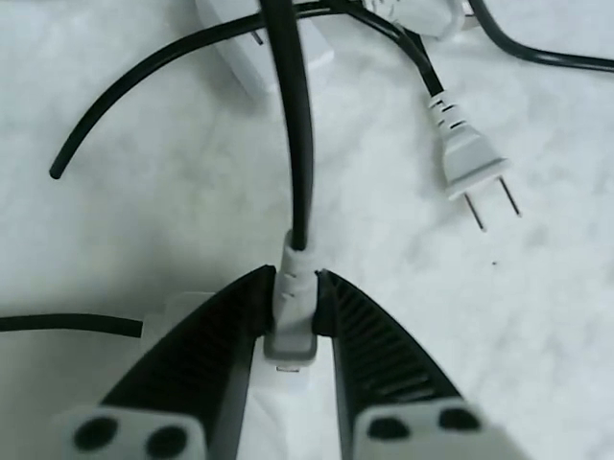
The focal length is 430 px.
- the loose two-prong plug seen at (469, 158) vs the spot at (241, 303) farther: The loose two-prong plug seen at (469, 158).
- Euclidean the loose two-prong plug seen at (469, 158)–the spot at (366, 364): 3.1 inches.
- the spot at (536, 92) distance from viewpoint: 5.8 inches.
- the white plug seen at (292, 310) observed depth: 4.8 inches.
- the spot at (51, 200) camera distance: 5.6 inches.
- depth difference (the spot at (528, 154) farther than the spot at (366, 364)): 2.0 inches.
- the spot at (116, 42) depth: 5.7 inches.
